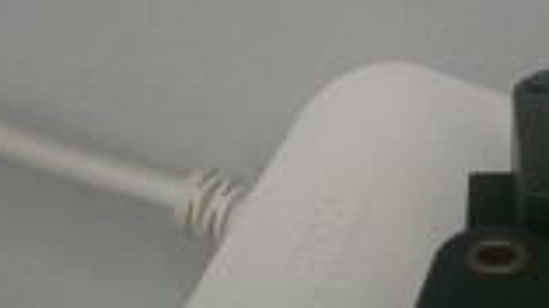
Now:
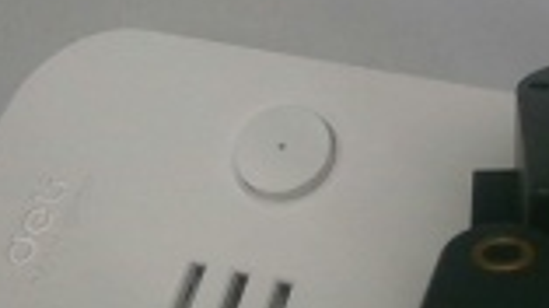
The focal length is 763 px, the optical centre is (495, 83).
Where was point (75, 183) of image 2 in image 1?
[355, 207]
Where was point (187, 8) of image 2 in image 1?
[424, 33]
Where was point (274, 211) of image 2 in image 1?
hidden
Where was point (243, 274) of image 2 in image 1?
out of view
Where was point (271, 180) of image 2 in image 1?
hidden
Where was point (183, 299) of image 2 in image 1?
out of view
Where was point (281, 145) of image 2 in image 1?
hidden
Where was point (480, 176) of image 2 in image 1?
on the gripper
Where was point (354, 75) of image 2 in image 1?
out of view
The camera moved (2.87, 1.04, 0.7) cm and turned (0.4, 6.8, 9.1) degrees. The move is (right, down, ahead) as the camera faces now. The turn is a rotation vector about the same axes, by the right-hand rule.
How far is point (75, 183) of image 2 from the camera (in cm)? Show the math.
In image 1: (355, 207)
Lens distortion: small
Corrected for the turn = (355, 207) rotated by (-0.4, -6.8, -9.1) degrees = (282, 245)
Shift in x = 282 - 75 = 207 px
Pixels from centre = 282 - 495 = -213 px
Depth = (focal length · move right - pixels from centre · move ahead) / shift = (763 · 2.87 - (-213) · 0.7) / 207 = (2189.81 - (-149.1)) / 207 = 2338.91 / 207 = 11.3 cm
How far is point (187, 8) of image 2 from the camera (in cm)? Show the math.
In image 1: (424, 33)
Lens distortion: small
Corrected for the turn = (424, 33) rotated by (-0.4, -6.8, -9.1) degrees = (325, 57)
Shift in x = 325 - 187 = 138 px
Pixels from centre = 325 - 495 = -170 px
Depth = (focal length · move right - pixels from centre · move ahead) / shift = (763 · 2.87 - (-170) · 0.7) / 138 = (2189.81 - (-119)) / 138 = 2308.81 / 138 = 16.7 cm
